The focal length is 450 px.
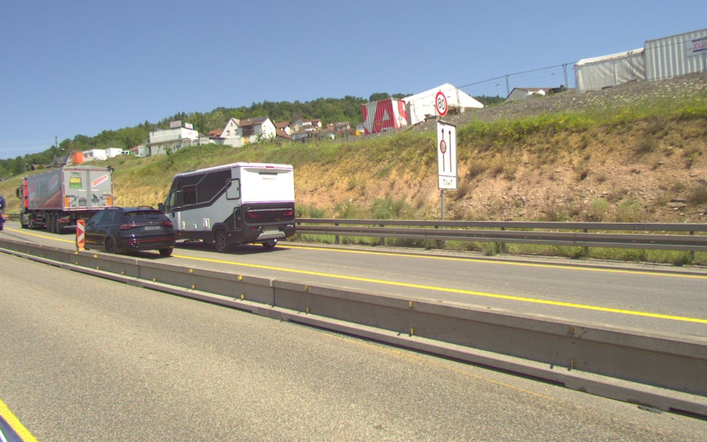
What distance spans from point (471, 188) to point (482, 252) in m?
6.69

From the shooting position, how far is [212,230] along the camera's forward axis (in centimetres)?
1445

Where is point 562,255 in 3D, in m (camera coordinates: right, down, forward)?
(5.12, 0.82, 11.09)

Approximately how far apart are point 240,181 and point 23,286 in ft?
18.9

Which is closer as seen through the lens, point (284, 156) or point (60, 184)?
point (60, 184)

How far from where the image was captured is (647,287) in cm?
741

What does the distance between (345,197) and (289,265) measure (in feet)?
39.5

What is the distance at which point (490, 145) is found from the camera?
2018cm

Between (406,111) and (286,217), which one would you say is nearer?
(286,217)

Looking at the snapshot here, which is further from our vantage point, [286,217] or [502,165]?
[502,165]

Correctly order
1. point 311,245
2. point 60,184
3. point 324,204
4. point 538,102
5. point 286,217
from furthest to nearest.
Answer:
point 538,102
point 60,184
point 324,204
point 311,245
point 286,217

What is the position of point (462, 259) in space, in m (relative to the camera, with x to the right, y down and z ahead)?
(2.76, 0.95, 11.43)

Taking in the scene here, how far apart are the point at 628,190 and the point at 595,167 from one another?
1.82 metres

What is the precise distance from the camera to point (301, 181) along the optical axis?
14.3 m

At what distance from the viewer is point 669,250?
10032 mm

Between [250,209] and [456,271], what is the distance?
20.7 feet

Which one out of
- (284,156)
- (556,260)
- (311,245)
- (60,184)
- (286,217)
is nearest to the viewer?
(556,260)

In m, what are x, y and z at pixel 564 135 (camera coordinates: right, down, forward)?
(8.58, -3.40, 18.22)

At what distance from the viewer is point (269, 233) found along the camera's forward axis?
43.6ft

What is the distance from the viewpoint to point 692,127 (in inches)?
595

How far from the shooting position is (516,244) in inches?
475

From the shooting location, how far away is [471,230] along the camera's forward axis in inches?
569

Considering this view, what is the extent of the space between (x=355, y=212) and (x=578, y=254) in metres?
11.4
